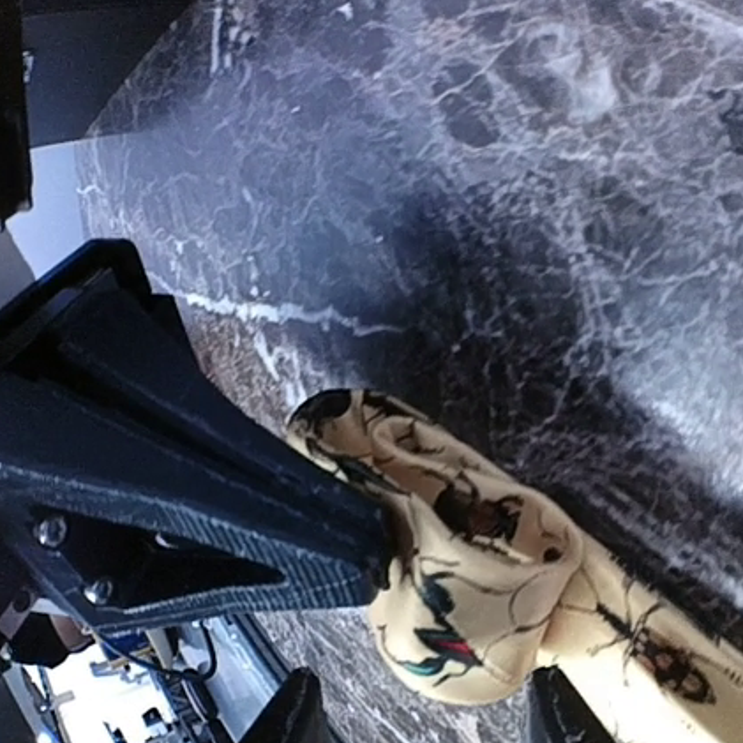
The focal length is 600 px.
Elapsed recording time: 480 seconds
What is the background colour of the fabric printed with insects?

Cream or pale yellow.

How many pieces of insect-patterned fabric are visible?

One.

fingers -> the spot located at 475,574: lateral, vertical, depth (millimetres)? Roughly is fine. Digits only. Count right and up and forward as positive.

[8, 21, 9]

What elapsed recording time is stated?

480 seconds.

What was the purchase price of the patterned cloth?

The photo cannot show that.

